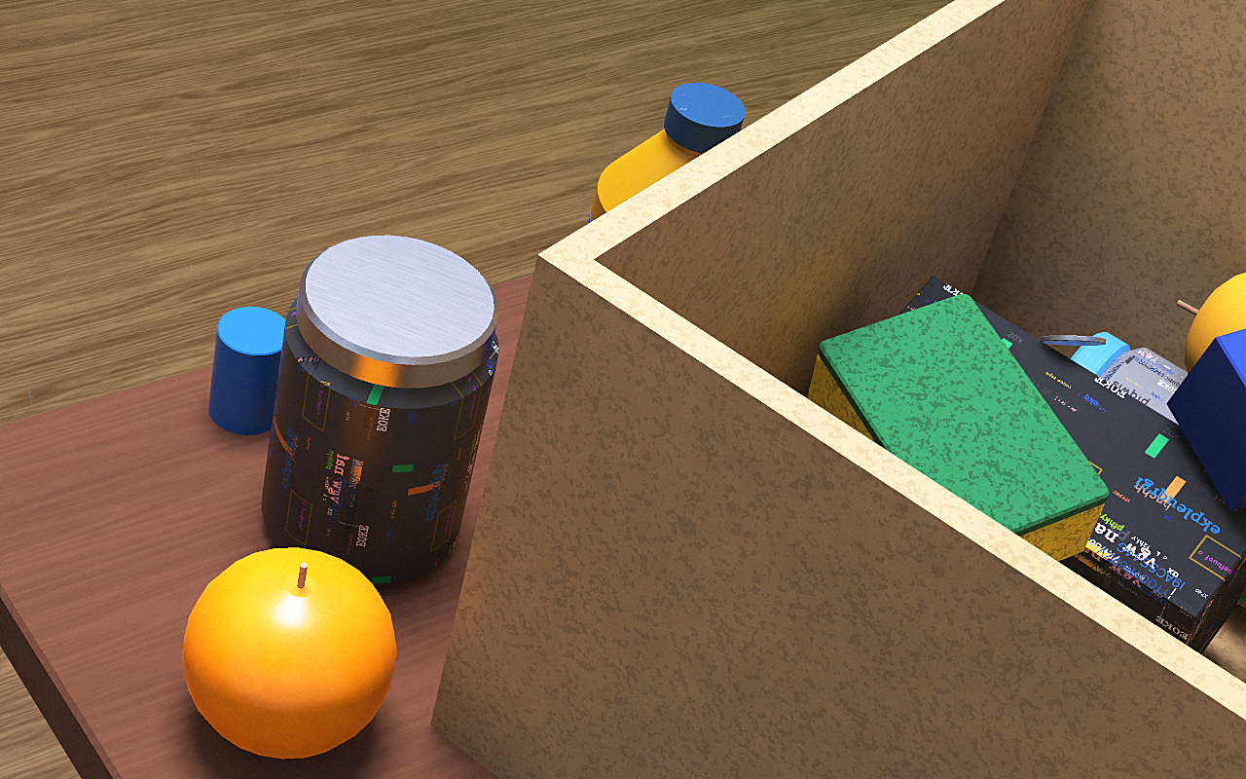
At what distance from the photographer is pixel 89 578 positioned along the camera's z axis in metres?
0.801

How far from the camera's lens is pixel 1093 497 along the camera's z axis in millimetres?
751

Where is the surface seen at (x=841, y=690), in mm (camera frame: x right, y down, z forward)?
(66, 90, 643)

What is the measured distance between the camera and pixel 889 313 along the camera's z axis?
0.923 metres

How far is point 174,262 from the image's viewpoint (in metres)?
2.121

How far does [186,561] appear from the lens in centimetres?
81.7

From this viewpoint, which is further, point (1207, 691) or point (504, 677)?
point (504, 677)

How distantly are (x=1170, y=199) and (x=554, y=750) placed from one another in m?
0.380

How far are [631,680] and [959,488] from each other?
0.454 ft

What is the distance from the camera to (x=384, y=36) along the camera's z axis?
2.504 m

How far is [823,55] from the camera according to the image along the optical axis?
267.7 centimetres

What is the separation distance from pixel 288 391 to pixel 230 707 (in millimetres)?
123

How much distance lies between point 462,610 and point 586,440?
0.107 m

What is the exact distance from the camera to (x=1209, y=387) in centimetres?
78.0

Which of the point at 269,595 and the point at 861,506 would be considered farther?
the point at 269,595

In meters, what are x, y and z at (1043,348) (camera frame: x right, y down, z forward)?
(0.164, -0.016, 0.834)

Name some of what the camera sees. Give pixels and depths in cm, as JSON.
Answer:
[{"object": "sponge", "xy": [964, 420], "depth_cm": 76.7}, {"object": "cylinder", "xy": [245, 370], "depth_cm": 85.2}]

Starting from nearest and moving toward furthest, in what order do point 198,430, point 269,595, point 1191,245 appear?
point 269,595, point 198,430, point 1191,245
